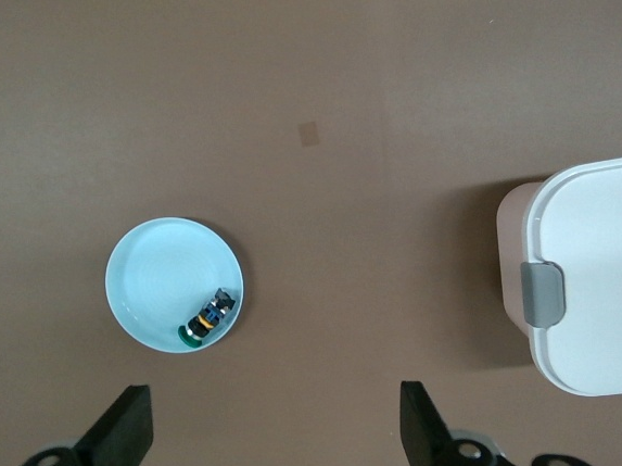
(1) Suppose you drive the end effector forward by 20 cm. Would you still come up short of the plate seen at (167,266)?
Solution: yes
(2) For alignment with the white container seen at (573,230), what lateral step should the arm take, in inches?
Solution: right 10.5
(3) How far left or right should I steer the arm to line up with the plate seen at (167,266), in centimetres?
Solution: left 17.6
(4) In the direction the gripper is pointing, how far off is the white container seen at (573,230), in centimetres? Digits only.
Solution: 23.9
